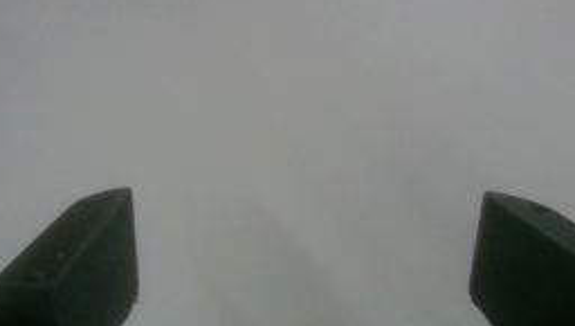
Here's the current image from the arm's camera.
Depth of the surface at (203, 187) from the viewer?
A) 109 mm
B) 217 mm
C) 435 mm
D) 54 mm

B) 217 mm

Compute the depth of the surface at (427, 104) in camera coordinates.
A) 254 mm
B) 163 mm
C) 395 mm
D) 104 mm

A) 254 mm

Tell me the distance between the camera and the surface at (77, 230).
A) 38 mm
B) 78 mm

B) 78 mm

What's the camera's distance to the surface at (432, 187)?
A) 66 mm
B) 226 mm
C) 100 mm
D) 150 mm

B) 226 mm

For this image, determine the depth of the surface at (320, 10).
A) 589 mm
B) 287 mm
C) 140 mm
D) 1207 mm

B) 287 mm

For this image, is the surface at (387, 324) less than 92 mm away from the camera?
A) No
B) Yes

A) No

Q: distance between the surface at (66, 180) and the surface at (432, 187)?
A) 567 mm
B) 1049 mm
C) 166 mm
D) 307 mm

C) 166 mm

